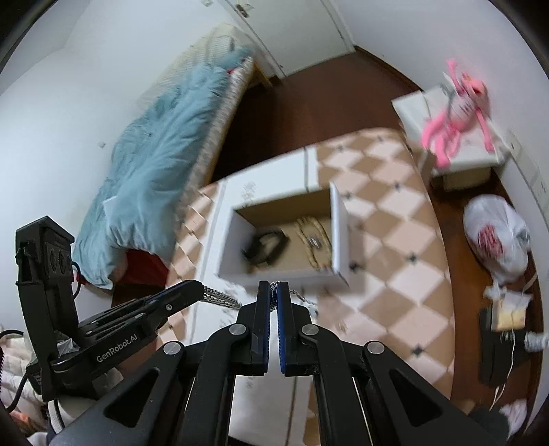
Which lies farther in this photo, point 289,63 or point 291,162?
point 289,63

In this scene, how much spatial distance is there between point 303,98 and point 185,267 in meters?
1.586

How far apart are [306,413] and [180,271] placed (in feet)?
1.326

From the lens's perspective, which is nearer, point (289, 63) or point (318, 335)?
point (318, 335)

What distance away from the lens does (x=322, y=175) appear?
377mm

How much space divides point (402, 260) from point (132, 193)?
0.678 metres

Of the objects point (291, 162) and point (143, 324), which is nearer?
point (143, 324)

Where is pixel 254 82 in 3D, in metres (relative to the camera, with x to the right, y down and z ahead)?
(-0.204, -1.694, 1.939)

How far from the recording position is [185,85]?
54.63 inches

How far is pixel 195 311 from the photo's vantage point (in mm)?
387

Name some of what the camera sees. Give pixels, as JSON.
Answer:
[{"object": "chunky silver chain", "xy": [220, 297]}]

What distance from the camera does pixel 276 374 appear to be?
0.254 m

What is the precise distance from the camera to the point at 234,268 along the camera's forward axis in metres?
0.336

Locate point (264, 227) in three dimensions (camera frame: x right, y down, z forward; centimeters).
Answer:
(-1.5, -1.0, 38.8)

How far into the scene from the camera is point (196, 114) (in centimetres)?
76.9

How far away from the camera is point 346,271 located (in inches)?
9.93

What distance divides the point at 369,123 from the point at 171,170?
1028 mm

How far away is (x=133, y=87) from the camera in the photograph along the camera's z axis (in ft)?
5.661
